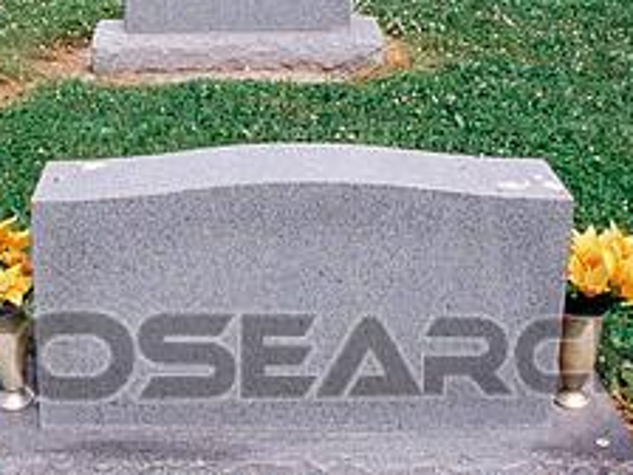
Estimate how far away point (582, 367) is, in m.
3.960
